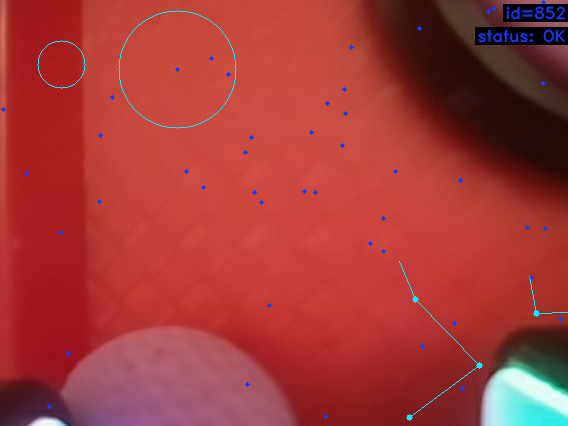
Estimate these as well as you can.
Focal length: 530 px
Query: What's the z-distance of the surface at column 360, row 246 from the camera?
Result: 9.8cm.
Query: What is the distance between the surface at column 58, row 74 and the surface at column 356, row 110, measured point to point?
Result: 5.8cm.
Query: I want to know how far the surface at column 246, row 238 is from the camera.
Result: 10.1cm.
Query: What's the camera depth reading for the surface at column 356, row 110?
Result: 9.8cm.
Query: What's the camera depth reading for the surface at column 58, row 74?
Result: 10.2cm.
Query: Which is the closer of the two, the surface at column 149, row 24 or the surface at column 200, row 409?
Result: The surface at column 200, row 409.
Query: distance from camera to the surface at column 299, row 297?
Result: 9.9cm.
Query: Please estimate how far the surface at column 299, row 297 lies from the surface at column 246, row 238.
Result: 1.5cm.
